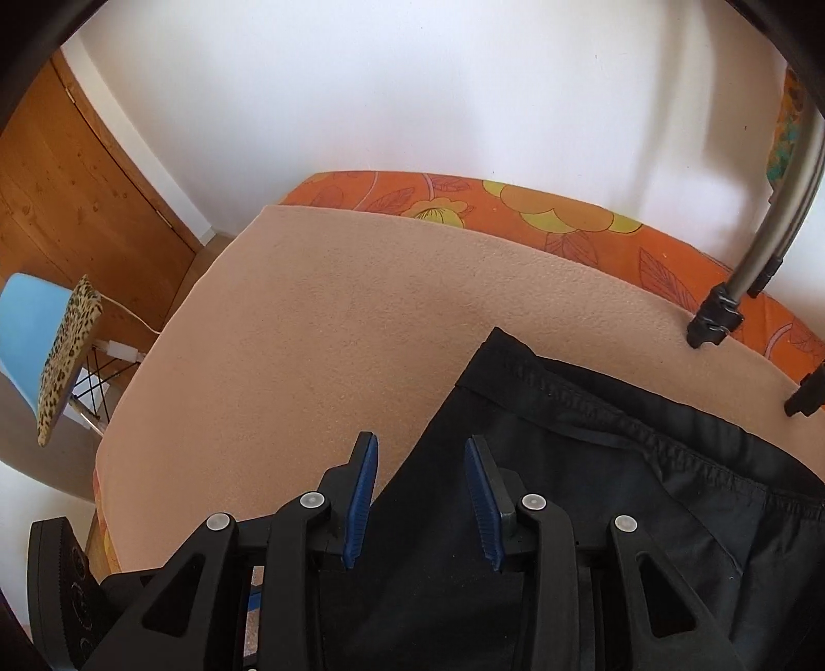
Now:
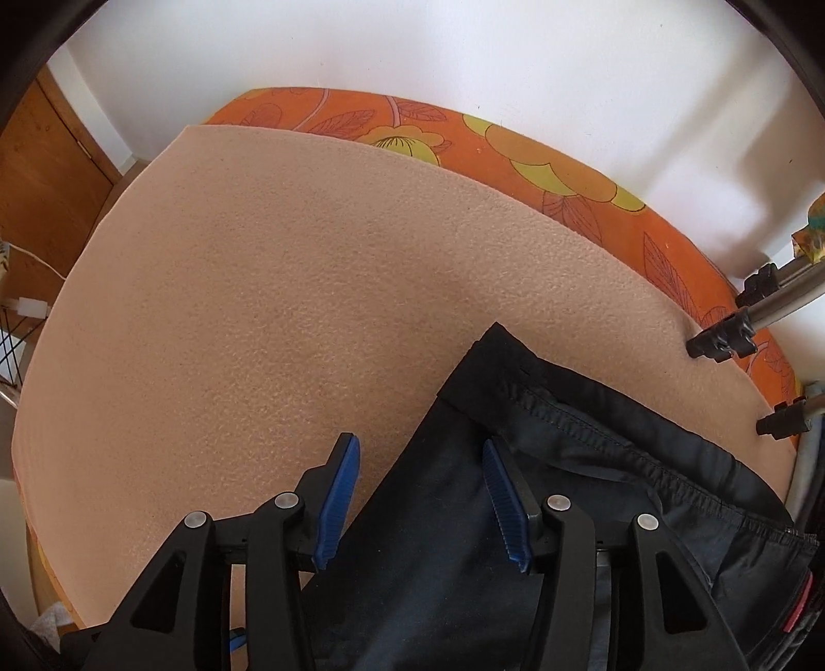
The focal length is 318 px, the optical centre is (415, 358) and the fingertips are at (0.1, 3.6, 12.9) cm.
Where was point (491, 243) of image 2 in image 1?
[500, 281]
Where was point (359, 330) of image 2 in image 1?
[402, 351]
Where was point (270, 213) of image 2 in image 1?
[337, 275]
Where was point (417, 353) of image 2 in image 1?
[443, 363]
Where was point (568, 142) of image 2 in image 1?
[567, 186]
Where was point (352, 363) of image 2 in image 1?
[396, 374]
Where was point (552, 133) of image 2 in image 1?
[553, 181]
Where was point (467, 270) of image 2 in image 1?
[482, 302]
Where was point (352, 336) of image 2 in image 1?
[397, 355]
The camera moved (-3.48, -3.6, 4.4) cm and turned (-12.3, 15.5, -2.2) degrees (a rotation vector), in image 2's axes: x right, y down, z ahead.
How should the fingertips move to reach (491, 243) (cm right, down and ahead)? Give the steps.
In image 1: (500, 281)
Lens distortion: small
Without the rotation = (500, 281) rotated by (12.3, -15.5, 2.2) degrees = (419, 210)
Parallax in x = 419 - 491 = -72 px
Pixels from centre = 419 - 415 = 4 px
Depth = (focal length * move right - pixels from centre * move ahead) / parallax = (318 * (-3.48) - 4 * 4.4) / (-72) = (-1106.64 - 17.6) / (-72) = -1124.24 / (-72) = 15.6 cm
Right of the camera ≈ 4.0 cm
Down from the camera ≈ -6.1 cm
From the fingertips = (right, down, depth) - fingertips = (4.0, -6.1, 15.6) - (0.1, 3.6, 12.9) = (3.9, -9.7, 2.7) cm
Would closing now pinch that exact spot? no
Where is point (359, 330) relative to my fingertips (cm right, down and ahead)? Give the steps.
In image 1: (402, 351)
Lens distortion: small
Without the rotation = (402, 351) rotated by (12.3, -15.5, 2.2) degrees = (312, 276)
Parallax in y = 276 - 330 = -54 px
Pixels from centre = 276 - 358 = -82 px
Depth = (focal length * move down - pixels from centre * move ahead) / parallax = (318 * (-3.6) - (-82) * 4.4) / (-54) = (-1144.8 - (-360.8)) / (-54) = -784 / (-54) = 14.5 cm
Right of the camera = (x - centre x) * depth / focal length = (359 - 415) * 14.5 / 318 = -2.6 cm
Down from the camera = (y - centre y) * depth / focal length = (330 - 358) * 14.5 / 318 = -1.3 cm
From the fingertips = (right, down, depth) - fingertips = (-2.6, -1.3, 14.5) - (0.1, 3.6, 12.9) = (-2.7, -4.9, 1.6) cm
Would closing now pinch that exact spot? no
